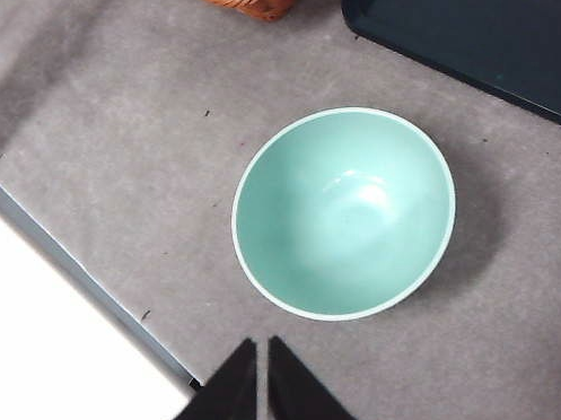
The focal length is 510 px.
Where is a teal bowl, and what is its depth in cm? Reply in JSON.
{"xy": [343, 215], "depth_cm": 31.8}
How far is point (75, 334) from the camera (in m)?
0.375
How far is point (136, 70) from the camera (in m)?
0.430
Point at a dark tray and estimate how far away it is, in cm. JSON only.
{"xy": [499, 31], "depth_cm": 32.0}
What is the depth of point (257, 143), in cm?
36.7
